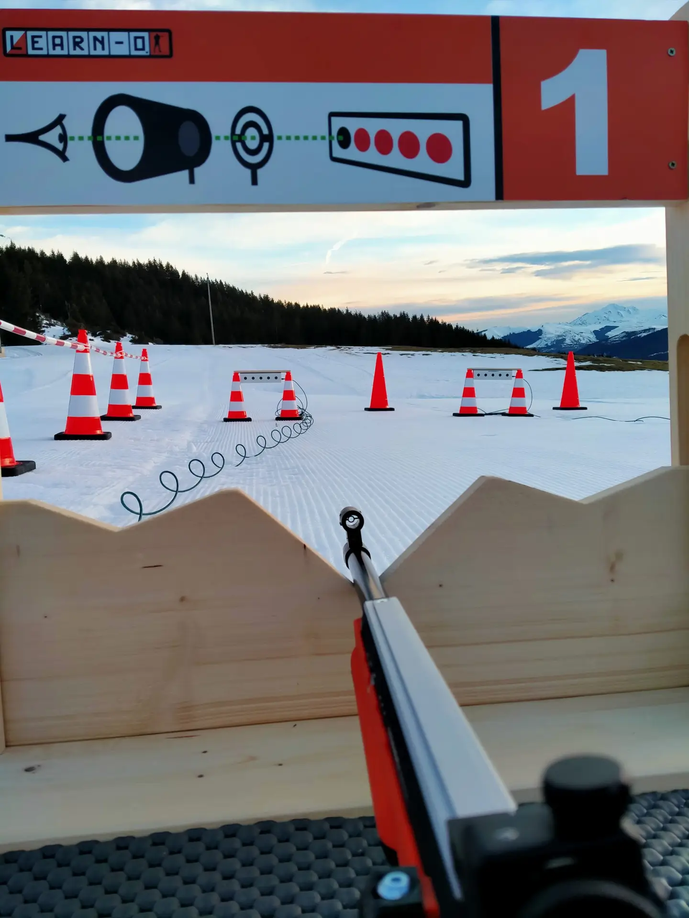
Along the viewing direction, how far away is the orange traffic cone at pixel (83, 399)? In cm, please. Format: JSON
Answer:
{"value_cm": 457}
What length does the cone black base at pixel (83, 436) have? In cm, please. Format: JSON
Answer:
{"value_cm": 27}
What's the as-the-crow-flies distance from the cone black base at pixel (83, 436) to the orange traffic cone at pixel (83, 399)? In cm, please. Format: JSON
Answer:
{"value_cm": 18}
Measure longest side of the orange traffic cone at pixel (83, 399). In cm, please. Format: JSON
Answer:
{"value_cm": 51}
